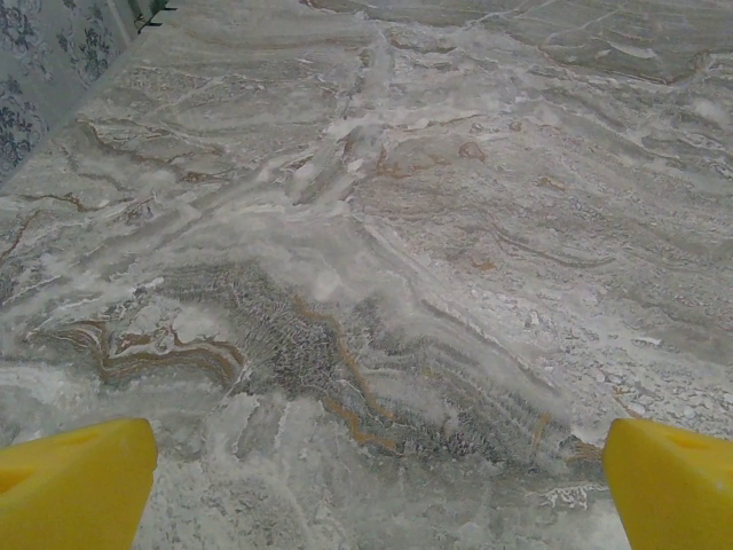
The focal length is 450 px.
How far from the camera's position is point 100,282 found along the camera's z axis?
0.19 meters

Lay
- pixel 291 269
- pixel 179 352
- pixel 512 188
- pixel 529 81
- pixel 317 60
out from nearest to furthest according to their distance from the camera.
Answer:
pixel 179 352 < pixel 291 269 < pixel 512 188 < pixel 529 81 < pixel 317 60

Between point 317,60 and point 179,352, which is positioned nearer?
point 179,352

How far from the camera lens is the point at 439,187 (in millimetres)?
219

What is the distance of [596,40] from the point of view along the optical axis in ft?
0.99

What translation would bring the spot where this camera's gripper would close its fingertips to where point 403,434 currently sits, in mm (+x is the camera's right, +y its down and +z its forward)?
(9, 18, 55)

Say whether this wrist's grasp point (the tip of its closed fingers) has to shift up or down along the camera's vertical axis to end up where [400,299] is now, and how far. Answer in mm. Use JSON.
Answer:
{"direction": "up", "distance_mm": 25}

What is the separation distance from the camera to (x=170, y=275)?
0.630ft

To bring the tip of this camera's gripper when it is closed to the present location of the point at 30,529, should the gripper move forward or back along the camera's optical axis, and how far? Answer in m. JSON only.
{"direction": "back", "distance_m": 0.030}

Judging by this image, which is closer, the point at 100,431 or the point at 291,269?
the point at 100,431

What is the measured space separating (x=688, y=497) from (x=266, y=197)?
19.5 centimetres

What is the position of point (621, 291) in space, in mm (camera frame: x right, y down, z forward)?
(100, 6, 179)

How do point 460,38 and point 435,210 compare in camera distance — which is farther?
point 460,38

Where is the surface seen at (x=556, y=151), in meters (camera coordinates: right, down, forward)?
(0.096, -0.064, 0.232)

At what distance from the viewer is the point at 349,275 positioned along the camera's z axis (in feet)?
0.62

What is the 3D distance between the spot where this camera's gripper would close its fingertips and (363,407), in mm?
63

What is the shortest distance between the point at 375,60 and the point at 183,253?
184 mm

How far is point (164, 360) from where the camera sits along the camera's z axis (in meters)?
0.17

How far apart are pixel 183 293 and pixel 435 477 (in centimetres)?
12.2

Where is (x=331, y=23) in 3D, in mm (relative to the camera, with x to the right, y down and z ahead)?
(-30, -185, 328)

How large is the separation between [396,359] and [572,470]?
0.07 metres

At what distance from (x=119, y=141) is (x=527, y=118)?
229mm

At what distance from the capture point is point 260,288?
7.33 inches

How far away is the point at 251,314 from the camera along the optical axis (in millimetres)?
179

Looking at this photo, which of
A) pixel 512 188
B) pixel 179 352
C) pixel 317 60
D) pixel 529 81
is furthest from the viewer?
pixel 317 60

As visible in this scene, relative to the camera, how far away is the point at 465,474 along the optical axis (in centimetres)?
14.0

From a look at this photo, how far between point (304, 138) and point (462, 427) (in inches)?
6.80
